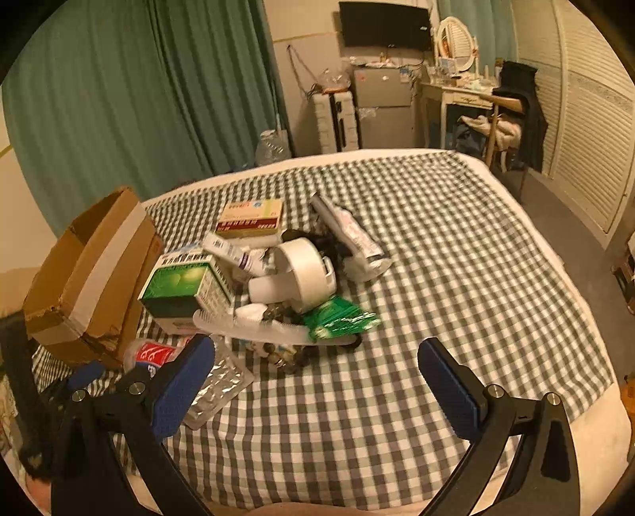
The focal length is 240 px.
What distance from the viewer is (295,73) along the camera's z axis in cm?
147.9

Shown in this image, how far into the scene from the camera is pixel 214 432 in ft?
0.618

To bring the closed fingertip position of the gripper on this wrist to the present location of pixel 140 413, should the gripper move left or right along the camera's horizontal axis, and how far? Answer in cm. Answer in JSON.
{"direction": "left", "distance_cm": 5.5}

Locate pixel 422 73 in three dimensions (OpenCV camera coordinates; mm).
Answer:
(829, -1518, 1351)

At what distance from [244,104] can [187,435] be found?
2.189 m

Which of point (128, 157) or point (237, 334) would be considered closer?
point (237, 334)

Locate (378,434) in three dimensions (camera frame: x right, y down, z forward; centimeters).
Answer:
(5.3, 14.7, 17.2)

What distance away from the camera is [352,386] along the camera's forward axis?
8.29 inches

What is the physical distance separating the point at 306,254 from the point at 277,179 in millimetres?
300

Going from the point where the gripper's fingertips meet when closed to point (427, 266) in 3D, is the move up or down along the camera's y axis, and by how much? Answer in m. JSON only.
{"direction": "up", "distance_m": 0.035}

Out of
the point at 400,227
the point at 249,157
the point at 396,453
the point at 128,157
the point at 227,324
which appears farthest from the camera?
the point at 249,157

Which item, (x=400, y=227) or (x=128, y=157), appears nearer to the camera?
(x=400, y=227)

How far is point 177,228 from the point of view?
0.442m

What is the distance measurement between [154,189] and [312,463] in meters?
1.706

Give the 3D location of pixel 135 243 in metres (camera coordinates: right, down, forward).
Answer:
(-0.297, -0.037, 0.318)

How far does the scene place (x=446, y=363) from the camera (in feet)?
0.253

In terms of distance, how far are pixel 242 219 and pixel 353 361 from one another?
268 mm

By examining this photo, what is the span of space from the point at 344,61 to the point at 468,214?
72.63 inches

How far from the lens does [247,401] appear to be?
212mm

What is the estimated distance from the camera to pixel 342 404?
0.199 metres

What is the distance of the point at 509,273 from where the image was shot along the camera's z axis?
0.828 ft

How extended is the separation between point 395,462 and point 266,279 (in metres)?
0.230

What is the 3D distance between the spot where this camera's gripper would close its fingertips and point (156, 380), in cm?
8.7

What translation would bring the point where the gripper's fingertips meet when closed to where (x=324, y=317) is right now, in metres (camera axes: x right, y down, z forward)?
(0.006, 0.012, 0.095)

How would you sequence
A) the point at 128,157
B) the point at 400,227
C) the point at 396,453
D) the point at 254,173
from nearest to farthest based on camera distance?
the point at 396,453, the point at 400,227, the point at 254,173, the point at 128,157

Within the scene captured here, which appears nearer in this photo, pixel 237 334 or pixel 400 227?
pixel 237 334

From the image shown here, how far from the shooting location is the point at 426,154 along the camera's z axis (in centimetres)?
46.9
